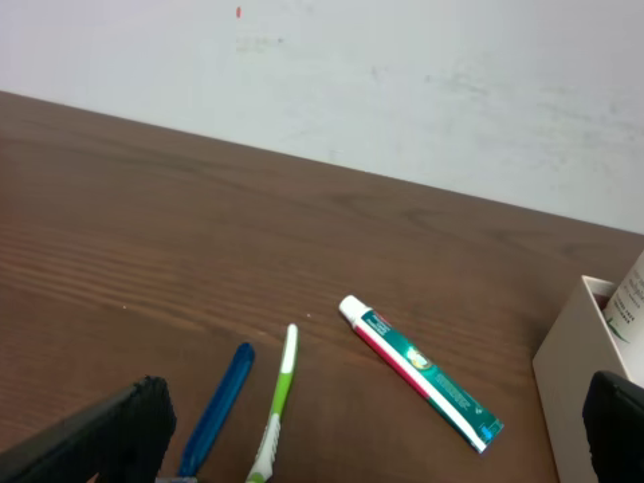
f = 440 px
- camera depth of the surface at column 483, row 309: 39.2 cm.
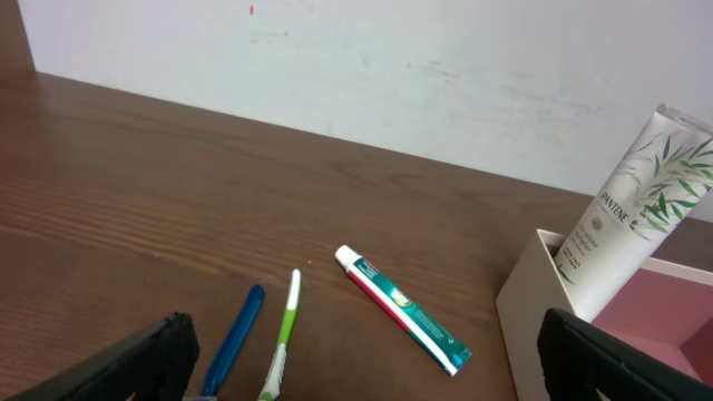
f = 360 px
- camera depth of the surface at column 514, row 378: 28.1 cm.
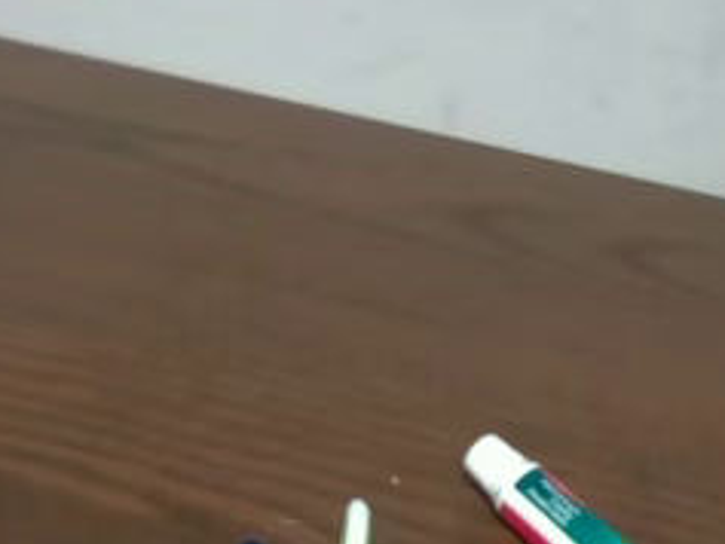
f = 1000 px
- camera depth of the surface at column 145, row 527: 32.3 cm.
